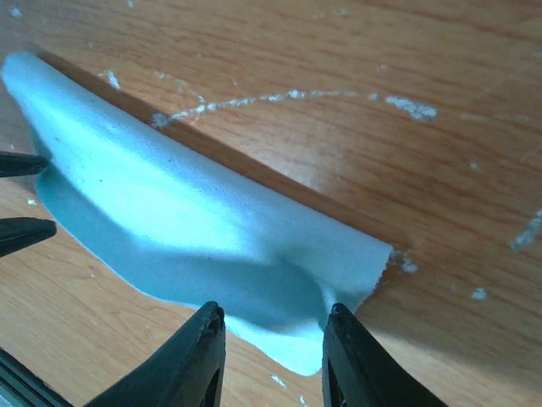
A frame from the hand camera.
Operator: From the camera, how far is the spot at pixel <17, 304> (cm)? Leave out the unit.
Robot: 21.8
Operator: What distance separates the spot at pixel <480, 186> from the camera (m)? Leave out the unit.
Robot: 0.070
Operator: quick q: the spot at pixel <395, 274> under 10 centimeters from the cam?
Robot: Yes.
